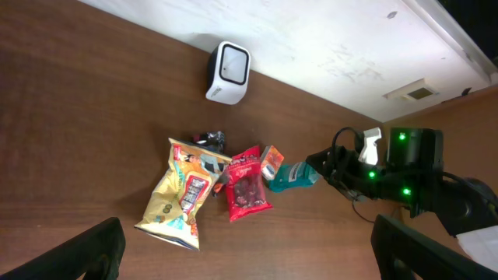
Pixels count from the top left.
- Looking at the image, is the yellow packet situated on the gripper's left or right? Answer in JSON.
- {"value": "left"}
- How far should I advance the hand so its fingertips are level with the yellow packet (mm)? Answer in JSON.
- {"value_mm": 308}
